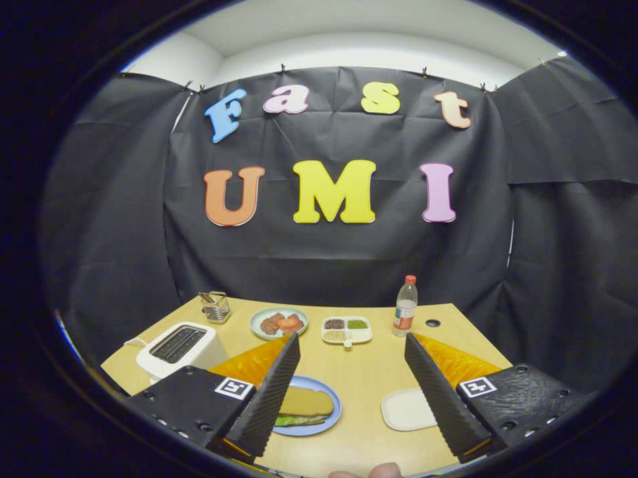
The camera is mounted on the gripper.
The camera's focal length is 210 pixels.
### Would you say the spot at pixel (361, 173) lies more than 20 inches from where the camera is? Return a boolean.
True

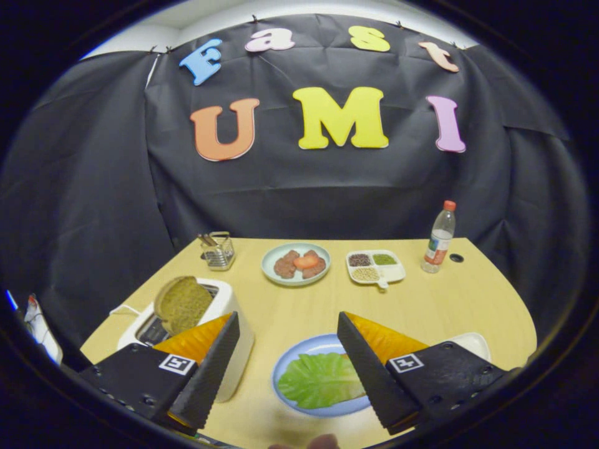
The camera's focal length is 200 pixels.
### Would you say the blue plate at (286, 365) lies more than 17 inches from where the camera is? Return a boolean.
False

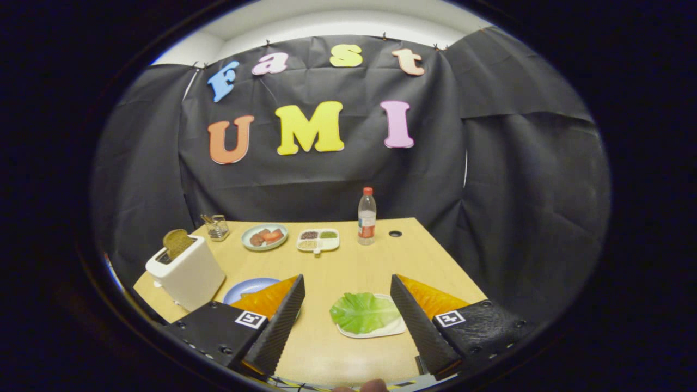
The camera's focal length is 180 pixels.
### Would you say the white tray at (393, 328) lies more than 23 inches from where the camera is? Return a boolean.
False

